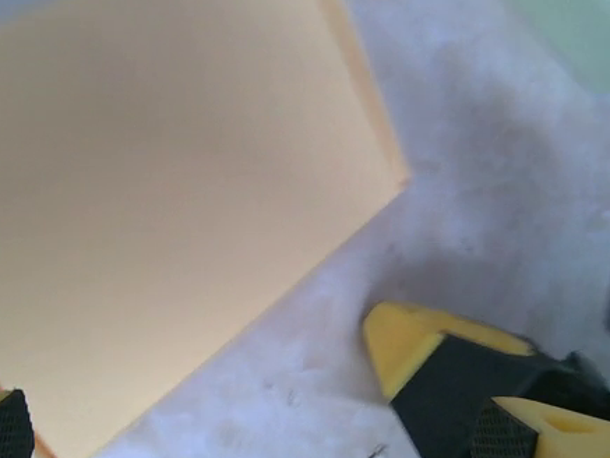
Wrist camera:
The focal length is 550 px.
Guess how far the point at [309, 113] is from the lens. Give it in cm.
approximately 17 cm
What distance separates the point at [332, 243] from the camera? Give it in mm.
approximately 181 mm
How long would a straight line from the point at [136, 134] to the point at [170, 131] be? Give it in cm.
approximately 1 cm
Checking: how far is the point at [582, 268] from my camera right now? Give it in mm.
approximately 366 mm
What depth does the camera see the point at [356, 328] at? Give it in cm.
approximately 25 cm
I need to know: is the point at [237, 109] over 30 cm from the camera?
no
